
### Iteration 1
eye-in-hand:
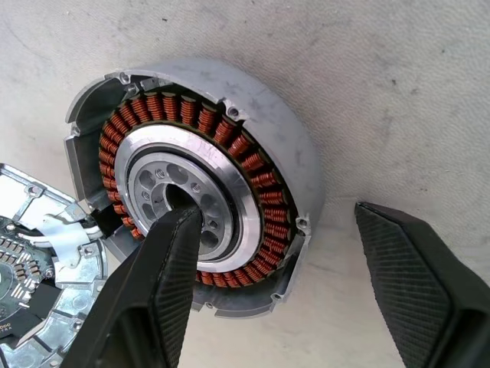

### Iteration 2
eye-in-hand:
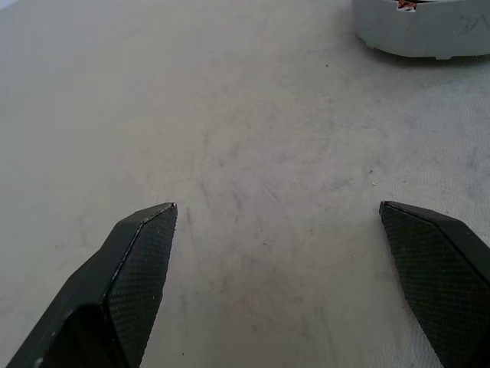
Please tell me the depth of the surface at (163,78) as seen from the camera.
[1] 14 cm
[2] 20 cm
[2]
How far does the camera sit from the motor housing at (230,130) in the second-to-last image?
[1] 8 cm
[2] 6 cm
[1]
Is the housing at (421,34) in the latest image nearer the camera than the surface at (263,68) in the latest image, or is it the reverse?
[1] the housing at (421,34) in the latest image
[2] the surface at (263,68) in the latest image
[1]
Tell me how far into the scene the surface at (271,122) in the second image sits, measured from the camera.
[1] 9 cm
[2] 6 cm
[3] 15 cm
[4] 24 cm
[3]
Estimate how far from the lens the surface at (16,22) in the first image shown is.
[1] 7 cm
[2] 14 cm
[2]
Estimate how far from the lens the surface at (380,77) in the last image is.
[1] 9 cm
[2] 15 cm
[2]
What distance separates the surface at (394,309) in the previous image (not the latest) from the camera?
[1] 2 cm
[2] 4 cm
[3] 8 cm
[3]
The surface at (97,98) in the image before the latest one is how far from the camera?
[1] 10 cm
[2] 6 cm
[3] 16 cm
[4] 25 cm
[1]
